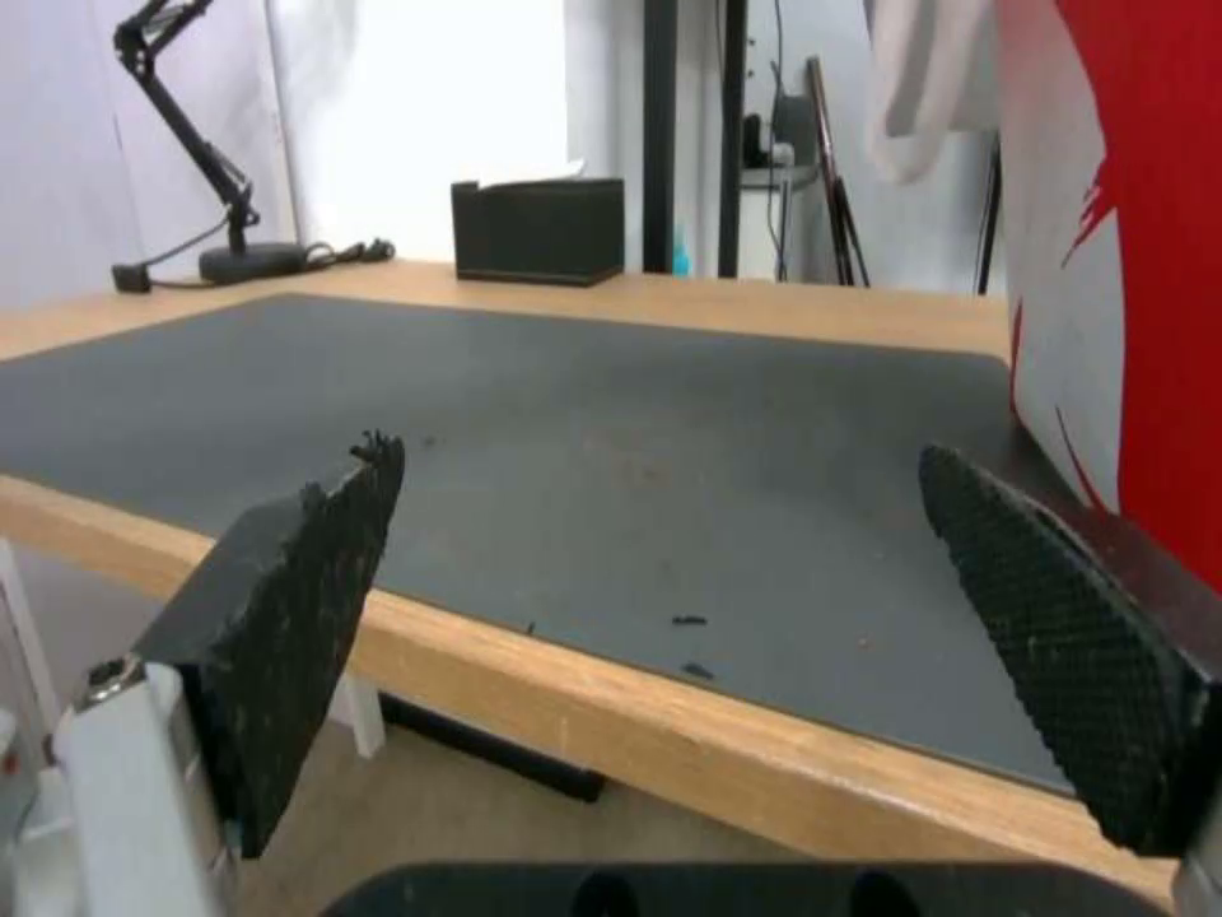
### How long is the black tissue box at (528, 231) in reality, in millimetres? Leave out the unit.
226

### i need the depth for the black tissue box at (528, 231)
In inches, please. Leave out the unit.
30.9

